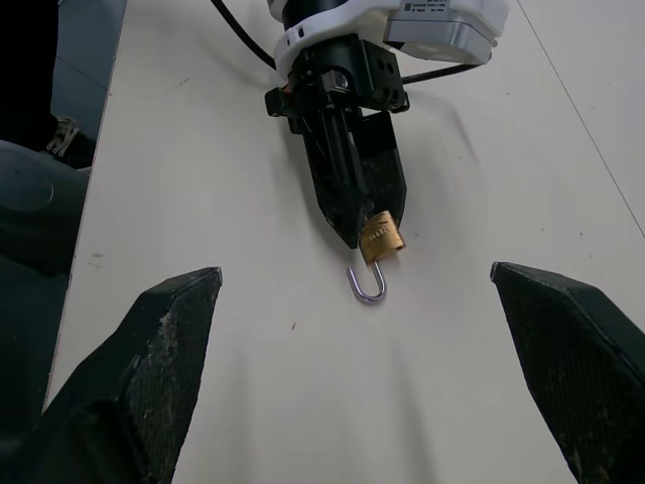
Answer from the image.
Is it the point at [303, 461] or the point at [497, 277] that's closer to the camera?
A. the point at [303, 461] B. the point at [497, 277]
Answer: B
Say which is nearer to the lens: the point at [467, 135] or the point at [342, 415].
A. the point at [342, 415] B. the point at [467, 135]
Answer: A
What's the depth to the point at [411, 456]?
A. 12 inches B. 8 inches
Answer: B
